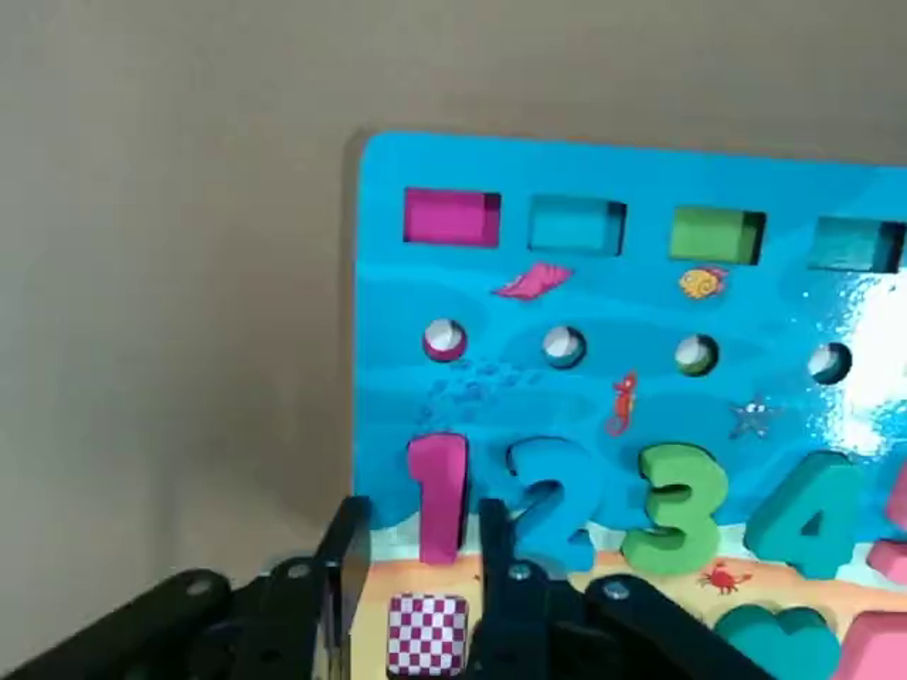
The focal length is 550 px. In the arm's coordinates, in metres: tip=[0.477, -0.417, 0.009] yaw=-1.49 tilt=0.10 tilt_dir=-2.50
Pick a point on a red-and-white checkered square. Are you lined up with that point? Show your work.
Red-and-white checkered square: pixel (427, 631)
Spot straight below the gripper: (427, 523)
Error right in the image ≈ -0.001 m
Error up in the image ≈ -0.039 m
Image right, in the arm's axes = (cos(yaw), sin(yaw)) = (cos(-1.49), sin(-1.49)) = (0.081, -0.997)
Image up, in the arm's axes = (-sin(yaw), cos(yaw)) = (0.997, 0.081)
Move = error right × image right + error up × image up = -0.001 × (0.081, -0.997) + (-0.039) × (0.997, 0.081) = (-0.039, -0.002) m
New position = tip + move = (0.477, -0.417) + (-0.039, -0.002) = (0.438, -0.419) m
Length of the move = √((-0.039)² + (-0.002)²) = 0.039 m
Lined up (within 0.02 m)? 0.039 ≥ 0.02, so no
